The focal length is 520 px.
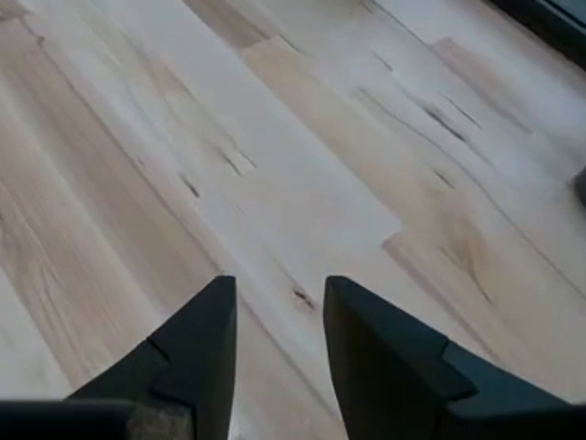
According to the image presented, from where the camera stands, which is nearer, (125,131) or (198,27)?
(125,131)

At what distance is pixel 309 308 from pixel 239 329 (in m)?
0.03

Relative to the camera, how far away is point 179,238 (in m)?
0.24

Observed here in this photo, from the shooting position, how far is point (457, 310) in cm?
25.5

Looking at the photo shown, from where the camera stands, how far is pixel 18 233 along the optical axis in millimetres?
216

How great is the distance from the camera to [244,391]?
208 millimetres

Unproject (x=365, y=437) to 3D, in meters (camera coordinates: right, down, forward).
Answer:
(0.011, 0.034, 0.084)

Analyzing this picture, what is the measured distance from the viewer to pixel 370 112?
12.49 inches

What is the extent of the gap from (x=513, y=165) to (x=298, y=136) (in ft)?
0.43

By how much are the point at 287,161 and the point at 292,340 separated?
99mm

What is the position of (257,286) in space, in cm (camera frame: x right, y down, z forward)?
(-1.7, 3.0, 23.5)

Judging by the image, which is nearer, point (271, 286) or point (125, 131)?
point (271, 286)

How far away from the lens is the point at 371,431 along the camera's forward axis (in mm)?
82

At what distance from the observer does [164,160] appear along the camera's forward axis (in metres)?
0.26

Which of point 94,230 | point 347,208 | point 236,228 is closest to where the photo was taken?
point 94,230

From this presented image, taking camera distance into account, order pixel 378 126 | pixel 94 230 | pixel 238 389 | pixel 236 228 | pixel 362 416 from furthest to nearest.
pixel 378 126
pixel 236 228
pixel 94 230
pixel 238 389
pixel 362 416

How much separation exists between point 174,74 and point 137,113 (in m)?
0.04

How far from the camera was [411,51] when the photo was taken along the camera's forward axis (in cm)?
36.1

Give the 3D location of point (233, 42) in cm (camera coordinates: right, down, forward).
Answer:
(-3.8, -11.2, 32.2)

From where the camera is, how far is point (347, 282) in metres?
0.10

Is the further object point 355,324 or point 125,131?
point 125,131

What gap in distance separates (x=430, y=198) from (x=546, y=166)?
0.09 metres

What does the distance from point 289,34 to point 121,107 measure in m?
0.13
